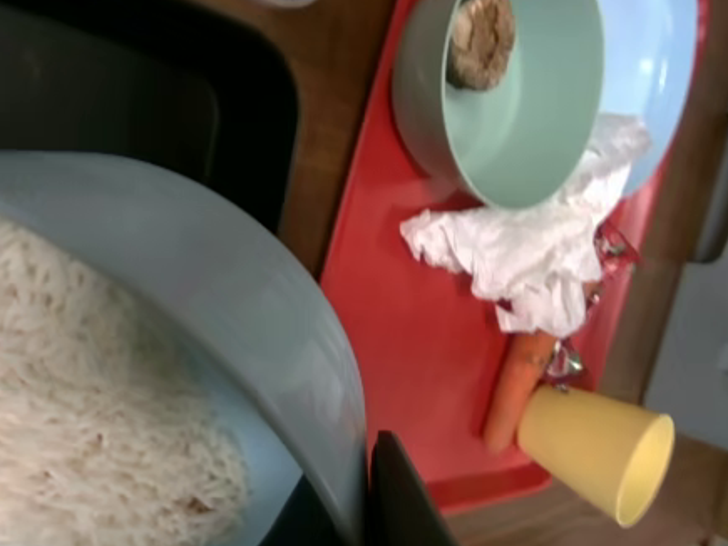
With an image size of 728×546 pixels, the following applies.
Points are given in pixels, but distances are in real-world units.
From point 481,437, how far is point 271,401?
1.090 ft

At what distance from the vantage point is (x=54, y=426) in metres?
0.104

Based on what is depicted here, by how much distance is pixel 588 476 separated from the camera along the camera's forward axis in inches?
13.67

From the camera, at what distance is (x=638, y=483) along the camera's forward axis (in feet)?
1.203

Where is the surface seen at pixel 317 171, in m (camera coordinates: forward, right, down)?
(0.237, -0.020, -0.044)

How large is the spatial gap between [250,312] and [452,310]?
0.830ft

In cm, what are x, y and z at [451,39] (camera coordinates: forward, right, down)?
(22.9, 3.7, -9.9)

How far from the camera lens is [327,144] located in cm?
23.8

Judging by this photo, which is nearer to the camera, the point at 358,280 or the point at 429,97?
the point at 429,97

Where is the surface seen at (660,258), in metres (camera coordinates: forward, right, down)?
(0.501, 0.275, -0.013)

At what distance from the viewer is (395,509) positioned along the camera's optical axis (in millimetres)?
66

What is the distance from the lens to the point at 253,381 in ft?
0.214

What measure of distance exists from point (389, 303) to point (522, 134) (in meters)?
0.117

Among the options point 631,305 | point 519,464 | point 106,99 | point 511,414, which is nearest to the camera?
point 106,99

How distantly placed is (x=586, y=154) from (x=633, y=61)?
13.7 cm

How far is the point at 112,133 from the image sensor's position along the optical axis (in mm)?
179

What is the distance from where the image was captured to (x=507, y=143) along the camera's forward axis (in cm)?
29.6

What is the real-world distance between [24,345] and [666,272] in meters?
0.550

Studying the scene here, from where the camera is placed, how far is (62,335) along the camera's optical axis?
99 millimetres

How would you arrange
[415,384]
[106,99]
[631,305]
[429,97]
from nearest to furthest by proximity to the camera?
[106,99], [429,97], [415,384], [631,305]

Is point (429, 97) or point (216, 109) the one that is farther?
point (429, 97)

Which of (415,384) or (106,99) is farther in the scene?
(415,384)

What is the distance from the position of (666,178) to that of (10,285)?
50.5 centimetres
